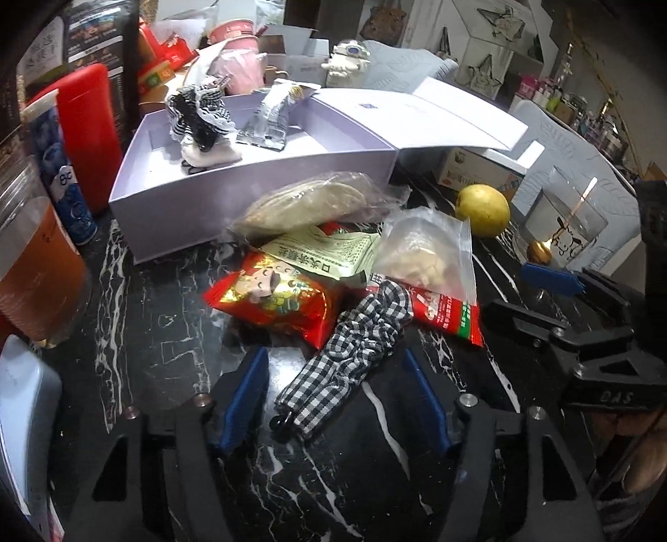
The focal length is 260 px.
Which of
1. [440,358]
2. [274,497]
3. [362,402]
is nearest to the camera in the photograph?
[274,497]

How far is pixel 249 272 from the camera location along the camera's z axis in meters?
0.12

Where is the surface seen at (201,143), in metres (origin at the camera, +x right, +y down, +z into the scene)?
(-0.124, -0.131, 0.193)

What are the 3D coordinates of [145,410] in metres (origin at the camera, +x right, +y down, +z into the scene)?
(-0.101, 0.069, 0.098)

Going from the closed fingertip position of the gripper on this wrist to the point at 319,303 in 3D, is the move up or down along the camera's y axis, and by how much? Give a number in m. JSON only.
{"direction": "up", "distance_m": 0.025}

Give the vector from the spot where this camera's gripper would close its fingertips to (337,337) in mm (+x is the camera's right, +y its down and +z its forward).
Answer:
(3, -8, -7)

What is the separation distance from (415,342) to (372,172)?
5.47 inches

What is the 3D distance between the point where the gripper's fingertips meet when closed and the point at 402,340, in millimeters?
49

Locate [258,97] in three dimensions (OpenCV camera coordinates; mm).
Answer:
(-100, -252, 272)

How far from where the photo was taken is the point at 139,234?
136 millimetres

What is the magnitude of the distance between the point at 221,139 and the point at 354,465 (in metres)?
0.28

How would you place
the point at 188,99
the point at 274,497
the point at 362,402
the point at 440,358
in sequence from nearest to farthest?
the point at 274,497 → the point at 362,402 → the point at 440,358 → the point at 188,99

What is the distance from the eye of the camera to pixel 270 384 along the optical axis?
0.408ft

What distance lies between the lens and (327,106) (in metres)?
0.25

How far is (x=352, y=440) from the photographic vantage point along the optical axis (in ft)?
0.37

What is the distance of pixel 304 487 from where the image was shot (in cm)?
9.4

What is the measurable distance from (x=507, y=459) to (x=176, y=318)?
232mm

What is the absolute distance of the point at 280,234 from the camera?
14.9 cm

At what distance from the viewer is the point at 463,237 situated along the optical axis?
6.79 inches

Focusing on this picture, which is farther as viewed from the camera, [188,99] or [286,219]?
[188,99]

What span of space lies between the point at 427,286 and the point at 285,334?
0.09 meters

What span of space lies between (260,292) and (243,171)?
0.271ft

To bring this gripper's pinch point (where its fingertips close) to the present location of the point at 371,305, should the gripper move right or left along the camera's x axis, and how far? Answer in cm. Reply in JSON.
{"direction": "right", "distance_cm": 2.0}

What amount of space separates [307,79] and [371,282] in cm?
61.8

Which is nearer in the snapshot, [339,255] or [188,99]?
[339,255]

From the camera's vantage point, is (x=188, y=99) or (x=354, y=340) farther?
(x=188, y=99)

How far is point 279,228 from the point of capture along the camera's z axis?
13.8cm
